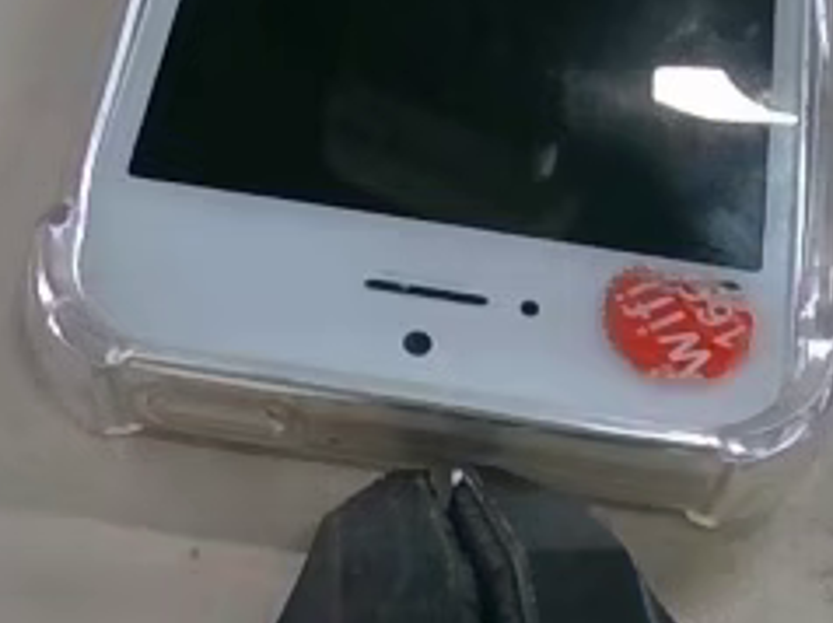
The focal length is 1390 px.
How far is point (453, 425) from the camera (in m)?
0.101
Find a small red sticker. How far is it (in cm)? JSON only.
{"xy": [677, 323], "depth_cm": 10.3}
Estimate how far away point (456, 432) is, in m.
0.102
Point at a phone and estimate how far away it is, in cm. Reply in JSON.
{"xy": [449, 166], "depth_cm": 11.0}
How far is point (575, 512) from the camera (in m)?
0.084
